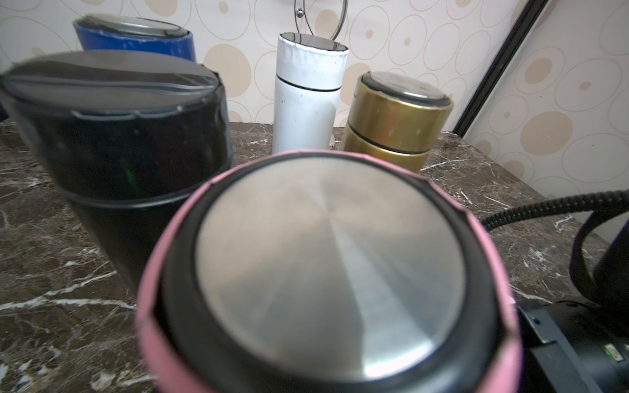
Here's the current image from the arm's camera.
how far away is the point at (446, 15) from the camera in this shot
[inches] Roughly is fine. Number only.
22
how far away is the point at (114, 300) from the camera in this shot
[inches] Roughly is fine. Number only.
9
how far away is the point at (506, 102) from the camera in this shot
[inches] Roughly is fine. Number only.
26
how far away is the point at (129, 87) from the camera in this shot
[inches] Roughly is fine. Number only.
3
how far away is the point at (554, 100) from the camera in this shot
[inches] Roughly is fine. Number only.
22
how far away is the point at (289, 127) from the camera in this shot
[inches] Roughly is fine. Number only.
8
